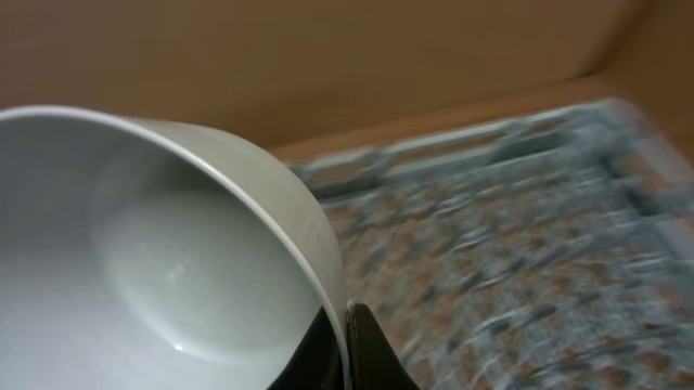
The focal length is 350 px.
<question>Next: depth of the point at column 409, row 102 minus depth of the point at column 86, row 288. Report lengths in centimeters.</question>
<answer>about 42.4 centimeters</answer>
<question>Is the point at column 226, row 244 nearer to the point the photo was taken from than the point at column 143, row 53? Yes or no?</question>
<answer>yes</answer>
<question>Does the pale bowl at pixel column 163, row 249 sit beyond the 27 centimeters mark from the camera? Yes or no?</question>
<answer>no</answer>
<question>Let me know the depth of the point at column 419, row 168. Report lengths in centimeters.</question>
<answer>about 45.1 centimeters</answer>
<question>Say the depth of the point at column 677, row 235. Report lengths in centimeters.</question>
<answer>about 40.0 centimeters</answer>
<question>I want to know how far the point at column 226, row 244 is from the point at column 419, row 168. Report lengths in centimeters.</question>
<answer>about 36.2 centimeters</answer>
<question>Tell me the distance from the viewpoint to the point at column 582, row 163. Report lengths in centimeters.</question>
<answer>about 47.8 centimeters</answer>
